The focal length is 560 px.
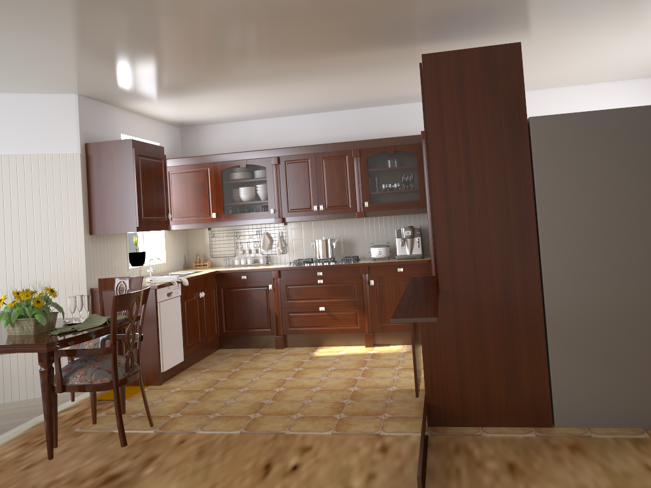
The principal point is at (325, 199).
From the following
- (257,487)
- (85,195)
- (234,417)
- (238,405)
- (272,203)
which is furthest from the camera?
(272,203)

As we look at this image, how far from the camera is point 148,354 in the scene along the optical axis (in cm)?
457

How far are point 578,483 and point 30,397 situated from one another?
13.1ft

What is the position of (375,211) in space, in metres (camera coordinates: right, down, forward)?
(0.50, 0.13, 5.62)

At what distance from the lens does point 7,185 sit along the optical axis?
4.48 meters

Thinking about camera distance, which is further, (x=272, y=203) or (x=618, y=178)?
(x=272, y=203)

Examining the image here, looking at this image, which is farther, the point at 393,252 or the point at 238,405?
the point at 393,252

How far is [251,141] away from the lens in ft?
20.9

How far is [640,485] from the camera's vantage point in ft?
8.05

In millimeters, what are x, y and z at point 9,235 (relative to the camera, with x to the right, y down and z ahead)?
(-2514, 289, 4466)

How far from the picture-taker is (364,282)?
5.46 meters

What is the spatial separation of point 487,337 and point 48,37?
3129mm

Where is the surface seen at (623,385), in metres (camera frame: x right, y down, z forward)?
(1.63, 1.02, 3.07)

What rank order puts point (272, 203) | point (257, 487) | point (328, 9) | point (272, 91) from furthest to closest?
1. point (272, 203)
2. point (272, 91)
3. point (328, 9)
4. point (257, 487)

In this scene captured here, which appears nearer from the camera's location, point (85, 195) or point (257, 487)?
point (257, 487)

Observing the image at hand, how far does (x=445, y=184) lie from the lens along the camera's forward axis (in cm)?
329

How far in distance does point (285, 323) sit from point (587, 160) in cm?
344

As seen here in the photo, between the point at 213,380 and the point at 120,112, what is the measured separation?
2647mm

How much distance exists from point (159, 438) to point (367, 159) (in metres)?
3.24

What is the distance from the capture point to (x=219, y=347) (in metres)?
5.80

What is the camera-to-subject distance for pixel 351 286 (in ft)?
18.1

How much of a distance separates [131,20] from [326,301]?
10.9 ft

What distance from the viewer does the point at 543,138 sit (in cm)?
319
